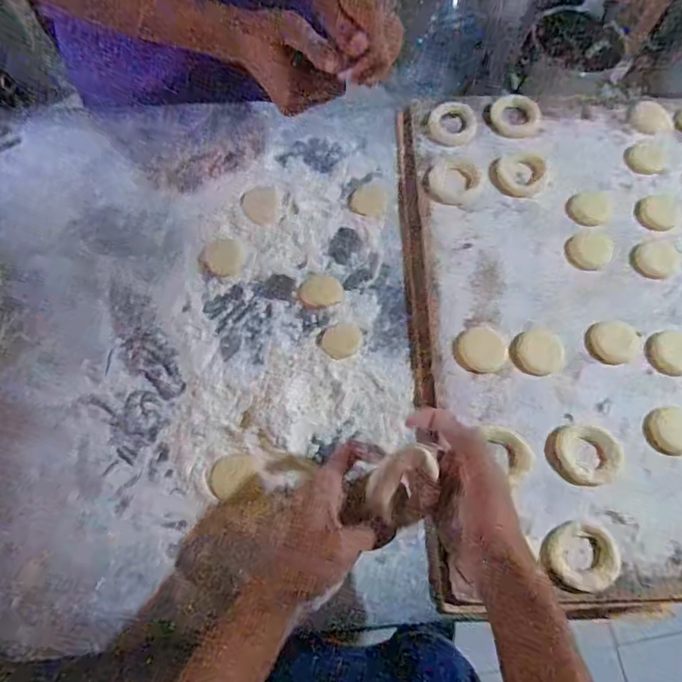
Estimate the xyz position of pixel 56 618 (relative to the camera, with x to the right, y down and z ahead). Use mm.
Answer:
(-261, 254, 471)

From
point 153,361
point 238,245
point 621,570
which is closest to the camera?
point 621,570

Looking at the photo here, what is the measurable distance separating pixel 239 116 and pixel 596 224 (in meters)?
0.475

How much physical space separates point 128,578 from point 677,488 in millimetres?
537

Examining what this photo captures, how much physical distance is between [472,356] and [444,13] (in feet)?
5.403

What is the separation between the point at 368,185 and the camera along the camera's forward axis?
0.660 metres

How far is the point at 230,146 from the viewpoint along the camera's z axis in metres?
0.667

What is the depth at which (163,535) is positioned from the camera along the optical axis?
0.497 m

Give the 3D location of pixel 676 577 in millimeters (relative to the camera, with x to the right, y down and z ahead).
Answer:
(308, 217, 471)

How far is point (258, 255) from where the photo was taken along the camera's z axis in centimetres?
61.0

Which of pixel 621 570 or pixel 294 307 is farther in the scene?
pixel 294 307

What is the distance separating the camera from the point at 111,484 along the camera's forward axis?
20.15 inches

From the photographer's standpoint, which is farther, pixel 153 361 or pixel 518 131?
pixel 518 131

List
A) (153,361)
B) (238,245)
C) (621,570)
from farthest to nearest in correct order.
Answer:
(238,245), (153,361), (621,570)

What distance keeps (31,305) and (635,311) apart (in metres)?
0.681

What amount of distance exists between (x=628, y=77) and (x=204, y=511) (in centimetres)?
192.5

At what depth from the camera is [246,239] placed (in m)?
0.617

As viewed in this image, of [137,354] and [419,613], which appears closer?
[419,613]

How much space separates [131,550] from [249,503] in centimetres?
11.9

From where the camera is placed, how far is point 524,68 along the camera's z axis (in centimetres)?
176.6

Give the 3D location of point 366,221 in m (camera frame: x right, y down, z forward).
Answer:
(0.032, -0.150, 0.640)

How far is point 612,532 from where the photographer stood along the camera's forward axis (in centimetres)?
48.5

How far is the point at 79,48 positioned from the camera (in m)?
0.652
